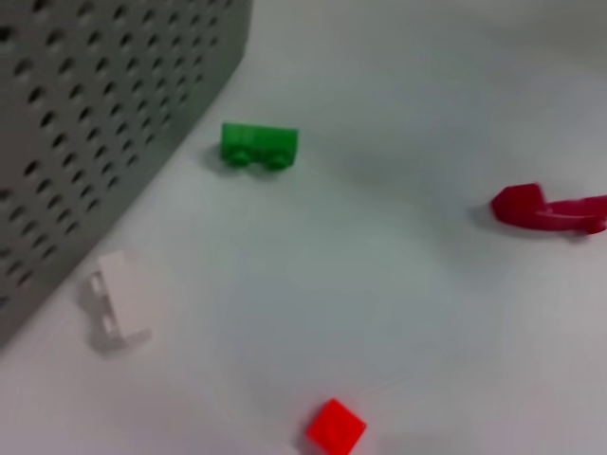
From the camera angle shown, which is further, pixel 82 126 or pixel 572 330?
pixel 572 330

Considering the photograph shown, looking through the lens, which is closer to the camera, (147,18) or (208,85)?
(147,18)

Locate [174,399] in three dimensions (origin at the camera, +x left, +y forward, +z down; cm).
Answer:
(4.4, 20.8, 6.0)

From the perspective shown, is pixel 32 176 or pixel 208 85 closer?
pixel 32 176

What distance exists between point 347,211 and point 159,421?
0.360 ft

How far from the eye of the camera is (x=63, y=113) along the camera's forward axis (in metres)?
0.146

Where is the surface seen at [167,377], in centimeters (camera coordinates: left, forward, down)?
(4.7, 21.0, 5.3)

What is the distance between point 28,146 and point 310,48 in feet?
0.536

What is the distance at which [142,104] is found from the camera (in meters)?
0.183

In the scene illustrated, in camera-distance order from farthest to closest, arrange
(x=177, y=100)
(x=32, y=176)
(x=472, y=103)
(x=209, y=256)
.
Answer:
1. (x=472, y=103)
2. (x=209, y=256)
3. (x=177, y=100)
4. (x=32, y=176)

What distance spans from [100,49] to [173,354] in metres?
0.113

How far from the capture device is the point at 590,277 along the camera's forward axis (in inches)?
9.67

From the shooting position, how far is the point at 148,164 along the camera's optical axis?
0.213 metres

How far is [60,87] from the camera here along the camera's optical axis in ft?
0.459

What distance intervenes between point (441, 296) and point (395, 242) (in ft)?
0.094

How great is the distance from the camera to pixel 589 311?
0.240 metres

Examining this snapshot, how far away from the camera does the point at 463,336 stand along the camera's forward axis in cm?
22.9

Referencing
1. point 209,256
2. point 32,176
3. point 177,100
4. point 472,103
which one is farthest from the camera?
point 472,103

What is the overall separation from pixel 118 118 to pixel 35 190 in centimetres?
3.3

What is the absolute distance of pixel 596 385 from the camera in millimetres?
228

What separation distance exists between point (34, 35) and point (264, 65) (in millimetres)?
154

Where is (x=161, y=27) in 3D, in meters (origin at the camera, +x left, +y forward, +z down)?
(0.039, 0.167, -0.059)

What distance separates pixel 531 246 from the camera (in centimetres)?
24.8
